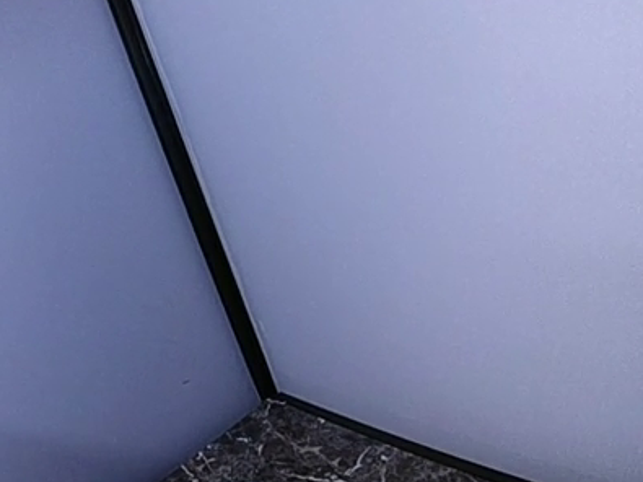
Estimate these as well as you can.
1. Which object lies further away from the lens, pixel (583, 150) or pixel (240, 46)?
pixel (240, 46)
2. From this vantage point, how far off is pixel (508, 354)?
roughly 67.6 cm
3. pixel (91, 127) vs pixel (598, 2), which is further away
pixel (91, 127)
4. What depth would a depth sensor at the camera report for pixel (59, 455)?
roughly 83.0 cm
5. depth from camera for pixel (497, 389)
roughly 71.3 cm
